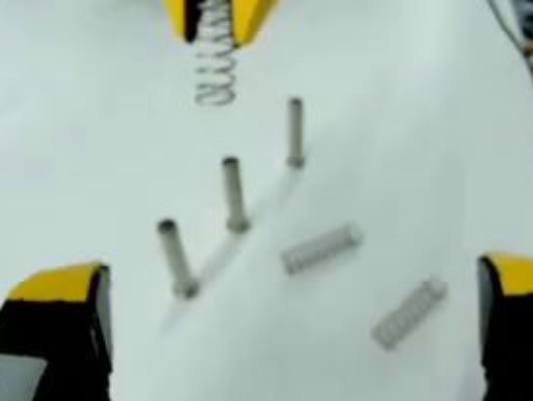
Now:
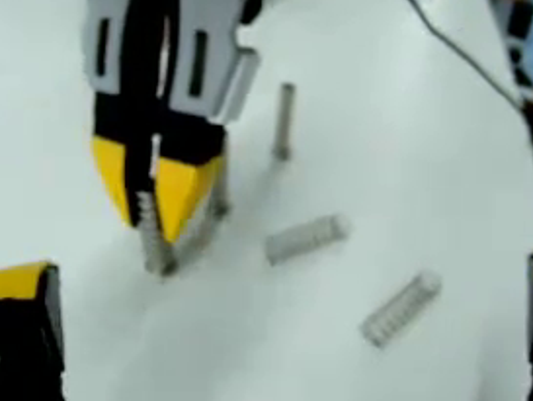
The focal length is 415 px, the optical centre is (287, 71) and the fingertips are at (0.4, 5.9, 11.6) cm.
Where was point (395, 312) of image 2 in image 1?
[405, 316]
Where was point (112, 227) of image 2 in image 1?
[142, 251]
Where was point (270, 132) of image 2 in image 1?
[284, 145]
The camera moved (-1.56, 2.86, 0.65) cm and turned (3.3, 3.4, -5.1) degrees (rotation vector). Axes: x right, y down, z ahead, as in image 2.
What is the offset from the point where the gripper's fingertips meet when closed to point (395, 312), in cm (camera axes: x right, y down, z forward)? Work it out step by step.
Match in image 1: (405, 316)
Lens distortion: too large to triangulate
Depth: about 18.6 cm
Right of the camera: about 5.7 cm
Down from the camera: about 12.6 cm
Offset = (right, down, depth) - fingertips = (5.7, 12.6, 18.6) - (0.4, 5.9, 11.6) = (5.3, 6.7, 7.0) cm
Between the fingers? no
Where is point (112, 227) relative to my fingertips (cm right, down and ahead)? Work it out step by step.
Match in image 1: (142, 251)
Lens distortion: too large to triangulate
Depth: about 22.3 cm
Right of the camera: about -10.6 cm
Down from the camera: about 9.4 cm
Offset = (right, down, depth) - fingertips = (-10.6, 9.4, 22.3) - (0.4, 5.9, 11.6) = (-11.0, 3.5, 10.7) cm
Between the fingers? no
